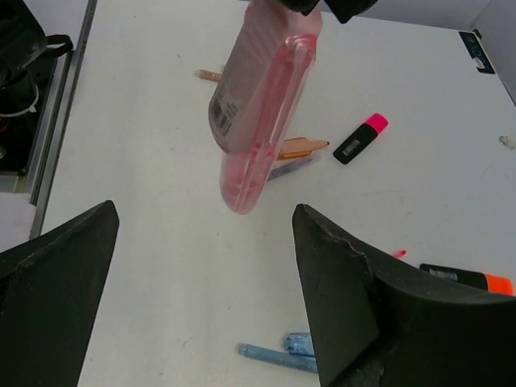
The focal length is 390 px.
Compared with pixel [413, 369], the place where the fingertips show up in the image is higher.
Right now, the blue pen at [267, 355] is 0.284m from the gripper tips.
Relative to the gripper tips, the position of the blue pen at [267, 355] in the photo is lower.
